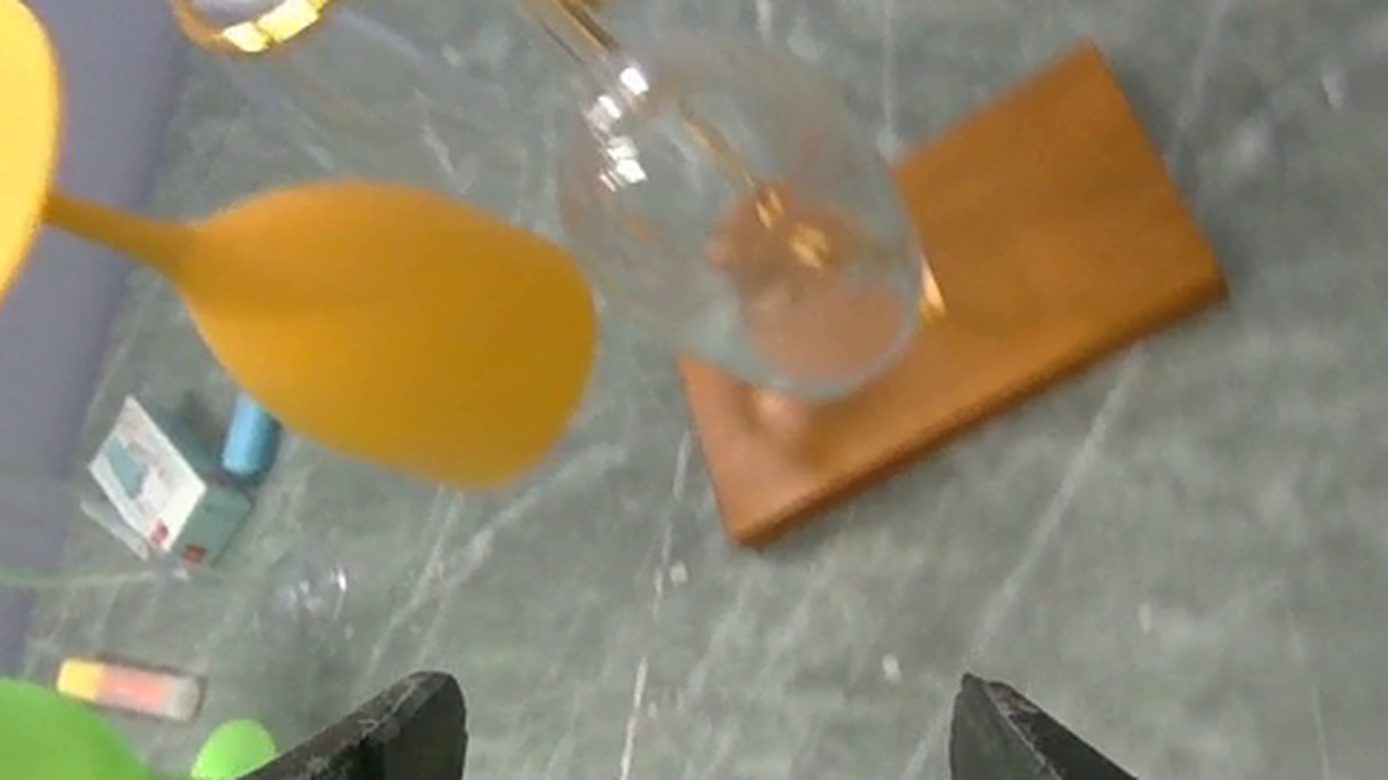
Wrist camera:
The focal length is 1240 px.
Operator: Compared with the left side of the image, does the right side show less or more of the small box at (184, 507)?
1) less
2) more
Robot: 1
Operator: Does the small box at (184, 507) appear somewhere other than left of the photo's centre?
1) no
2) yes
Robot: 1
Operator: Which side of the photo is the blue pen at (249, 447) on, left or right?
1) left
2) right
Robot: 1
